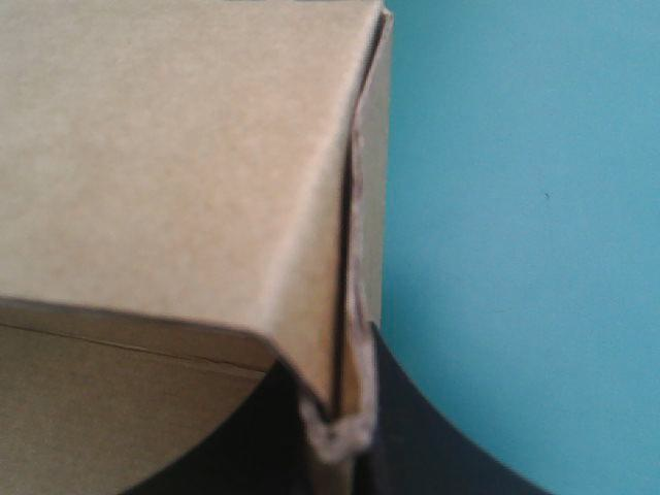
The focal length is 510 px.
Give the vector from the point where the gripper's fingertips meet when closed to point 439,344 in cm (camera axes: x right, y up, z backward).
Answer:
(5.4, -2.9, -13.3)

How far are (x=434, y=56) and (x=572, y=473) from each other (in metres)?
0.230

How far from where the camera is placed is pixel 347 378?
0.309ft

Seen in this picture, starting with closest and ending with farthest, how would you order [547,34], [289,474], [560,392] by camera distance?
[289,474]
[560,392]
[547,34]

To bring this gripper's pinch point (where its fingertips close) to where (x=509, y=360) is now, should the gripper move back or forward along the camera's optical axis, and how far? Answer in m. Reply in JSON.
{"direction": "forward", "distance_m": 0.124}

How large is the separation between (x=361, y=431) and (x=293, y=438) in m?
0.011

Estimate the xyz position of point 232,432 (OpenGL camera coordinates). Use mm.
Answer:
(-14, -30, -74)

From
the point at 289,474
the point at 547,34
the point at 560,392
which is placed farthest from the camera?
the point at 547,34

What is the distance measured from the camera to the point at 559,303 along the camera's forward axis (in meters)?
0.250

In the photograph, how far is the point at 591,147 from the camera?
10.62 inches

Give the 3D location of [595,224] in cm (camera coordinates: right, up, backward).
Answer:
(13.4, 0.0, -25.7)

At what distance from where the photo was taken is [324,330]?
0.088 metres

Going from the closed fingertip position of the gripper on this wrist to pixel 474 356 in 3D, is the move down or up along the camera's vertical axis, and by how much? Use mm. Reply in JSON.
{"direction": "down", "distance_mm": 33}

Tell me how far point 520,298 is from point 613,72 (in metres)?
0.136

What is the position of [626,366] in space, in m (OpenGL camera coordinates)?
(0.136, -0.065, -0.235)

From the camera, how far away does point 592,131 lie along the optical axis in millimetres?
272

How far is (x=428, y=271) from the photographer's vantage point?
0.879 ft

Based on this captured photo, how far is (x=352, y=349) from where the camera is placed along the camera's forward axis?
9.4 centimetres

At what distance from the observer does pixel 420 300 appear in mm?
264

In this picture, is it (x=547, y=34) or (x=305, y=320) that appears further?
(x=547, y=34)

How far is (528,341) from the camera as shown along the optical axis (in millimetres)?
248

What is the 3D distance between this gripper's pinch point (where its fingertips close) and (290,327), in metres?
0.052

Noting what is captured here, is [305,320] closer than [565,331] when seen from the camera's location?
Yes

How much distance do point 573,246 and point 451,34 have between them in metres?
0.145

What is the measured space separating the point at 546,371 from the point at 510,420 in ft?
0.092

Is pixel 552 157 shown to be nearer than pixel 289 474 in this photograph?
No

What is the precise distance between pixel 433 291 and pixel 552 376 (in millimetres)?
67
